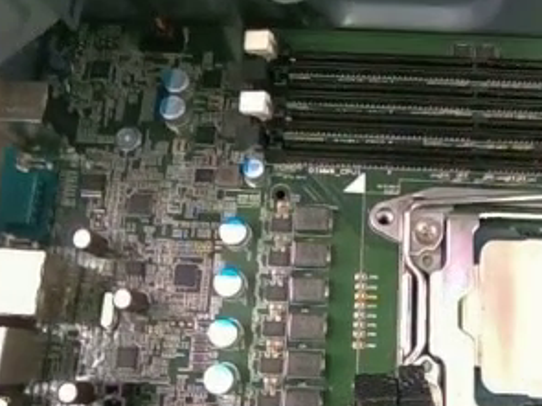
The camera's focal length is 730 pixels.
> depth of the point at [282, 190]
0.227 meters
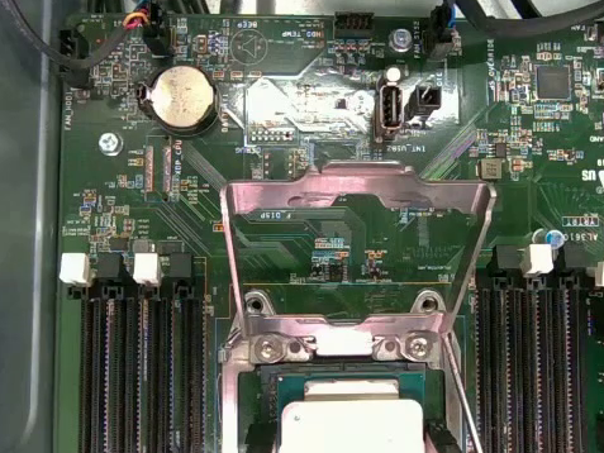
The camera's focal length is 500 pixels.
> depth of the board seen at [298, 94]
0.166 meters
